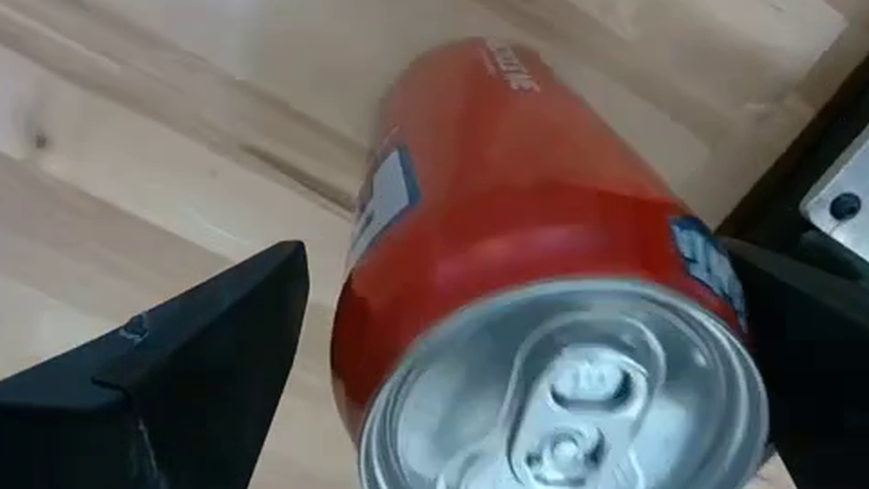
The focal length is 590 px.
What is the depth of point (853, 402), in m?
0.078
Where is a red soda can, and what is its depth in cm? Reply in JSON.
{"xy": [545, 372], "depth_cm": 7.4}
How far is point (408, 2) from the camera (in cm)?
17.1
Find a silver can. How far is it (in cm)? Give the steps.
Location: (578, 392)
Endpoints: (381, 389), (763, 389)
Apparent size = 763 - 381 = 382 px
Physical size ≈ 5.1 cm
Distance = focal length · physical size / apparent size = 590 · 5.1 / 382 = 7.9 cm
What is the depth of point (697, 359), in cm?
7.8
